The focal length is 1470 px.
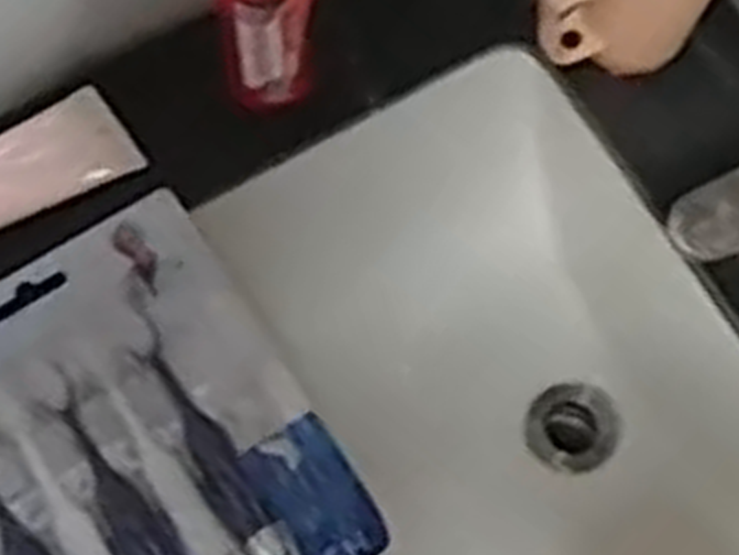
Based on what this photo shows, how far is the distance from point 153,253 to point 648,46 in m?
0.305

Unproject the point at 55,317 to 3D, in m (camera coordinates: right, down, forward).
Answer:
(-0.171, 0.022, 0.800)

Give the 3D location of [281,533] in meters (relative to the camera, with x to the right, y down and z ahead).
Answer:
(-0.045, 0.130, 0.750)

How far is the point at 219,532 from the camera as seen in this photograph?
751mm

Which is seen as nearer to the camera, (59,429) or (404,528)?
(59,429)

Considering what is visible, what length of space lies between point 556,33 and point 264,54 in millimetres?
175

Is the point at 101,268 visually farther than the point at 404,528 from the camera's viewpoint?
No

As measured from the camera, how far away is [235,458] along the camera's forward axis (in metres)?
0.766

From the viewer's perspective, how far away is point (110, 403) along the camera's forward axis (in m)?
0.794

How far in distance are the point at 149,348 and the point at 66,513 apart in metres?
0.096

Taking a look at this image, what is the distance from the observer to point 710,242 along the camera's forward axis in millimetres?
714

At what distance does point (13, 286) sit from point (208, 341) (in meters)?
0.111

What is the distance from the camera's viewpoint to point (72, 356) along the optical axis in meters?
0.796

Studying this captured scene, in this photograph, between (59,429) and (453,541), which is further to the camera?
(453,541)

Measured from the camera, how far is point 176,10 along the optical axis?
2.772ft

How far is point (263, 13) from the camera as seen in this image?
745mm

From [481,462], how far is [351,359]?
0.364 ft

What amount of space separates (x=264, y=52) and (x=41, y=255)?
16.9 cm

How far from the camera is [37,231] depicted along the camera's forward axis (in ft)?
2.663

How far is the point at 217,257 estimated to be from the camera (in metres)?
0.838

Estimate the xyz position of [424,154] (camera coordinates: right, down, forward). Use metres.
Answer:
(0.033, -0.073, 0.871)
